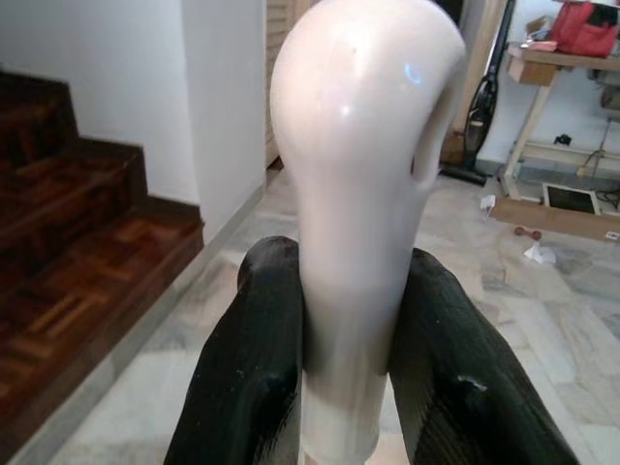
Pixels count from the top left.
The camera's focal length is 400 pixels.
Query: Where along the depth axis is pixel x=346, y=274, counting from the camera, in cm? A rough figure will do.
Result: 7
Query: Pick the nearer of pixel x=564, y=313 and pixel x=6, y=291.
Result: pixel x=6, y=291
Query: What's the distance to pixel x=50, y=197 from the camera position, in cm? A rough figure will do.
Result: 94
Query: For the log: distance between pixel x=346, y=274 and pixel x=6, y=291, in cm? A rough figure will do.
Result: 104
Query: How far does the camera sit from pixel x=169, y=64, in cm? A rough figure will do.
Result: 95
Query: Is pixel x=162, y=381 less than 210 cm away from where the picture was taken? Write 1 for yes and 0 for no.
Result: 1
